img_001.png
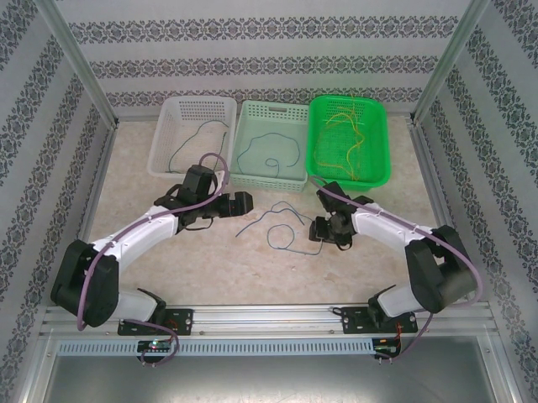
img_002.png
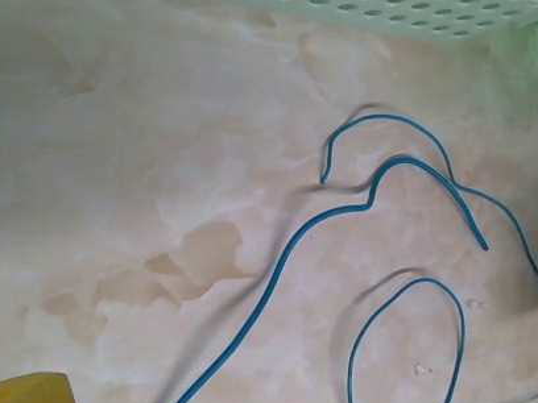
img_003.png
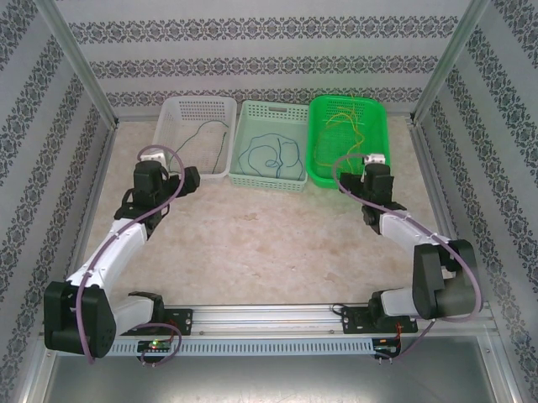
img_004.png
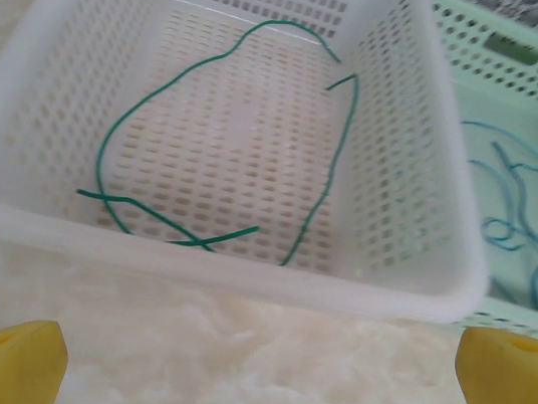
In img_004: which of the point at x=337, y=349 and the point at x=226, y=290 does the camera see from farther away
the point at x=337, y=349
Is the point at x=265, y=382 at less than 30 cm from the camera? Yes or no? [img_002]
yes
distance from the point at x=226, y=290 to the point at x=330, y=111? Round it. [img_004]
26 cm
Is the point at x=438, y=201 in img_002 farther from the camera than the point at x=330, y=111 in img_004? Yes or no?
no
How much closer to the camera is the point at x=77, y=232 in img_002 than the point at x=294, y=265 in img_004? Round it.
10 cm
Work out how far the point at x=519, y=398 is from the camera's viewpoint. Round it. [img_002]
29 cm
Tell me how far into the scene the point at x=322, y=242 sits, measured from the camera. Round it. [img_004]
31 cm
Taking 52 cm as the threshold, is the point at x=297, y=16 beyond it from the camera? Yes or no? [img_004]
no
